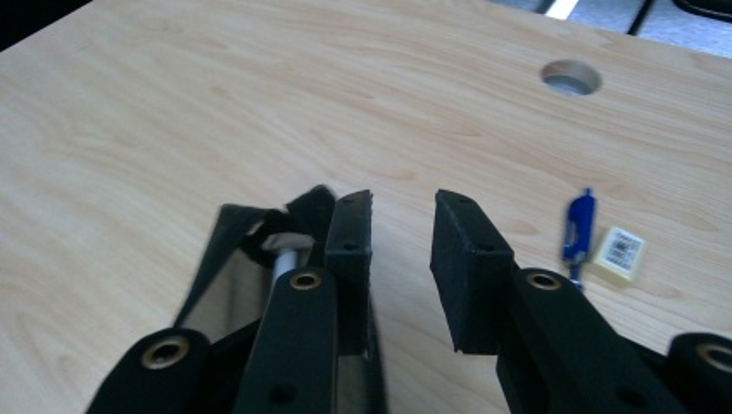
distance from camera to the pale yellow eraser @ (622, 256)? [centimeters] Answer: The pale yellow eraser @ (622, 256) appears at a camera distance of 21.9 centimeters.
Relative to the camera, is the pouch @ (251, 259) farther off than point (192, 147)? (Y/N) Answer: N
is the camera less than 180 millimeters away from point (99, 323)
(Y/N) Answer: N
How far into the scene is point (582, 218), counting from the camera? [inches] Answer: Point (582, 218) has a depth from the camera of 9.4 inches.
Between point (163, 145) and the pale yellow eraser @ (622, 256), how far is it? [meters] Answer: The pale yellow eraser @ (622, 256) and point (163, 145) sit about 0.346 meters from each other.
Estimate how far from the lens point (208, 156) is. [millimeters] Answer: Looking through the camera, point (208, 156) is about 306 millimeters away.
